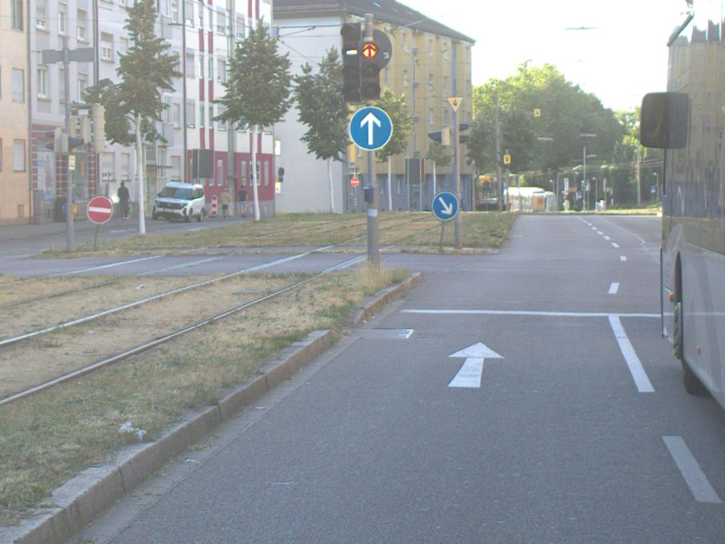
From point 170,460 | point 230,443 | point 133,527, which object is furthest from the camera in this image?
point 230,443

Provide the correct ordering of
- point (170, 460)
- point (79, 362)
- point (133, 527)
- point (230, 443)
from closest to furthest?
point (133, 527), point (170, 460), point (230, 443), point (79, 362)

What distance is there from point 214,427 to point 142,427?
101cm

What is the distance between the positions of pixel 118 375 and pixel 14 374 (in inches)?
40.3

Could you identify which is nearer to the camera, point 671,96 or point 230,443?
point 230,443

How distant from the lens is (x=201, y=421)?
12.9 metres

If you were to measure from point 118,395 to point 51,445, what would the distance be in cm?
281

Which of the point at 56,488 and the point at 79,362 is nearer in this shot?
the point at 56,488

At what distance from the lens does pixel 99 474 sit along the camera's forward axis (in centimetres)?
1060

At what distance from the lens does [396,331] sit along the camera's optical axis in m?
23.9

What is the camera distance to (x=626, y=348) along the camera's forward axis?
2138cm

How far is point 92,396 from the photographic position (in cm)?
1513

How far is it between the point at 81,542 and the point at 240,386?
238 inches

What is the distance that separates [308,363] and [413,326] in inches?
256

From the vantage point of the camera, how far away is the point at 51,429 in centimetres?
1247

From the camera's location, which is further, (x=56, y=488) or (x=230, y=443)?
(x=230, y=443)

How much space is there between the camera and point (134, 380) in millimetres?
16123

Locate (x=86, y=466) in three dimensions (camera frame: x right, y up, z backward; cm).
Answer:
(-134, -94, -1079)

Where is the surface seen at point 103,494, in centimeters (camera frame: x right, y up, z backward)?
(-114, -98, -985)

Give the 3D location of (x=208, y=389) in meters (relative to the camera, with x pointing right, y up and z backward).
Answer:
(-1.03, -0.77, -14.84)

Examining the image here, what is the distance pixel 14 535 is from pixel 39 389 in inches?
302

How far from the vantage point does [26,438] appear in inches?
488

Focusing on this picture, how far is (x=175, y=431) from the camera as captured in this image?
1199cm
